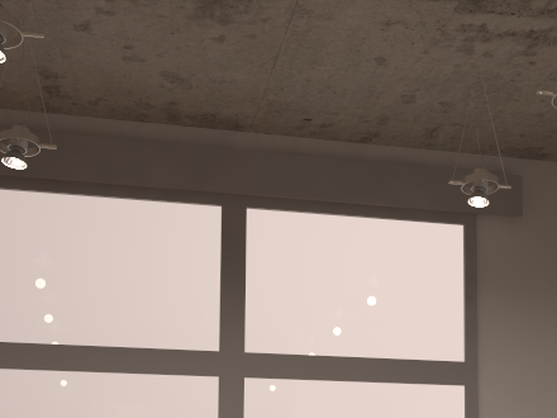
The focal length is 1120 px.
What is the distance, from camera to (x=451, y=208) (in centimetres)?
472

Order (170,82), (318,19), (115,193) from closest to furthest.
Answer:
(318,19) → (170,82) → (115,193)

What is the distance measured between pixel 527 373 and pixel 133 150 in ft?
6.02

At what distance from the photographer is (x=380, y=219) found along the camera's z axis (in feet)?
15.4

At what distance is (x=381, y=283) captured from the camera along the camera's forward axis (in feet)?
15.2

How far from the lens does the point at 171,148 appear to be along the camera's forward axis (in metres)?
4.60

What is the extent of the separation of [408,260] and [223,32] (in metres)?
1.32

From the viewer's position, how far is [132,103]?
14.7 ft

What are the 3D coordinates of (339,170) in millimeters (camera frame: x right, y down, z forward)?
(254, -155, 4686)

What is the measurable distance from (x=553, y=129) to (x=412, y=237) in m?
0.72

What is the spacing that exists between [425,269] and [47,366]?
1564mm

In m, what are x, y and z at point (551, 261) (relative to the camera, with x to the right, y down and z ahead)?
(1.17, 0.21, 4.78)

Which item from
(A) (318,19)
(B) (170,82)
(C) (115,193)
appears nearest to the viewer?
(A) (318,19)

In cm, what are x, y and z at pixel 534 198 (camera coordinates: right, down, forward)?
(111, -6, 485)

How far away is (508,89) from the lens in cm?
419

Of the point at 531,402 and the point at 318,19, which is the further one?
the point at 531,402

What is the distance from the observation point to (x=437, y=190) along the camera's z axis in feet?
15.5

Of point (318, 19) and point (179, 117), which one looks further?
point (179, 117)

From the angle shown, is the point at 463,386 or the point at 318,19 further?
the point at 463,386

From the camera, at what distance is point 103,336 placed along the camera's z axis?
4391 mm

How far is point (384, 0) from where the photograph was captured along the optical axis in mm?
3592

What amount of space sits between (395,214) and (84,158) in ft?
4.11

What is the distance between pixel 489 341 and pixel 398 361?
42 cm
